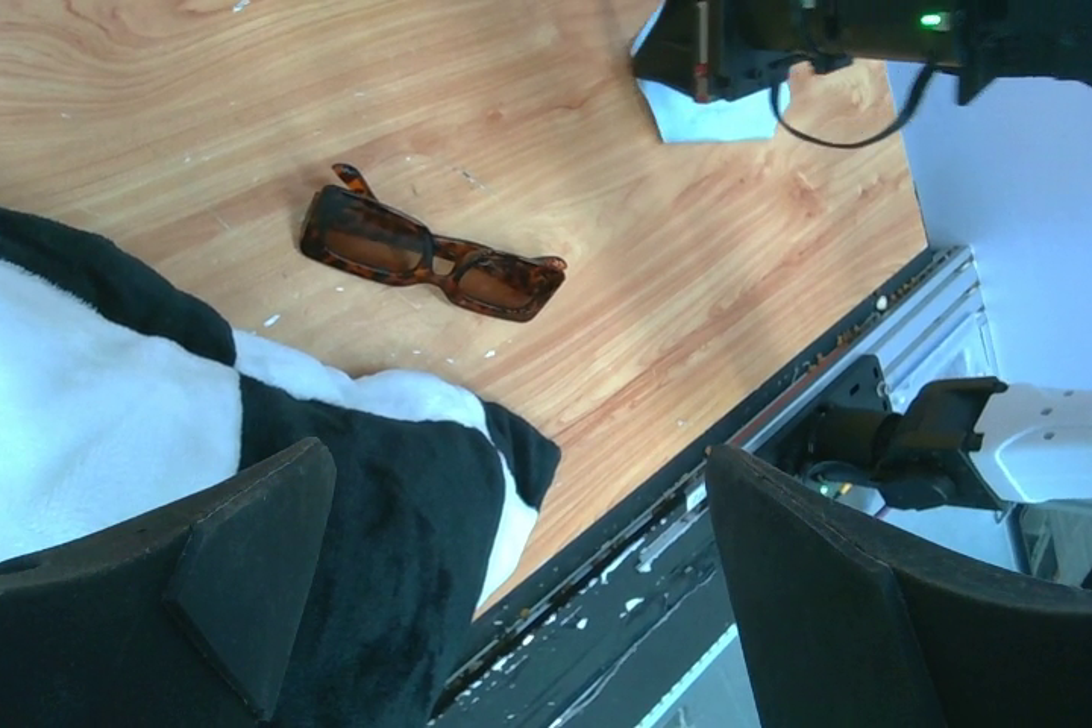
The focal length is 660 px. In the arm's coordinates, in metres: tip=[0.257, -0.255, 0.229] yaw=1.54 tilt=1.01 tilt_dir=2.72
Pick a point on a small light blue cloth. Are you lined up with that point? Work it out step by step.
Small light blue cloth: at (692, 122)
Spot straight below the gripper: (355, 420)
Error right in the image ≈ 0.262 m
Error up in the image ≈ 0.208 m
Image right, in the arm's axes = (cos(yaw), sin(yaw)) = (cos(1.54), sin(1.54)) = (0.031, 1.000)
Image up, in the arm's axes = (-sin(yaw), cos(yaw)) = (-1.000, 0.031)
Move = error right × image right + error up × image up = 0.262 × (0.031, 1.000) + 0.208 × (-1.000, 0.031) = (-0.200, 0.268) m
New position = tip + move = (0.257, -0.255) + (-0.200, 0.268) = (0.057, 0.013) m
Length of the move = √((-0.200)² + 0.268²) = 0.334 m
Lined up (within 0.02 m)? 0.334 ≥ 0.02, so no
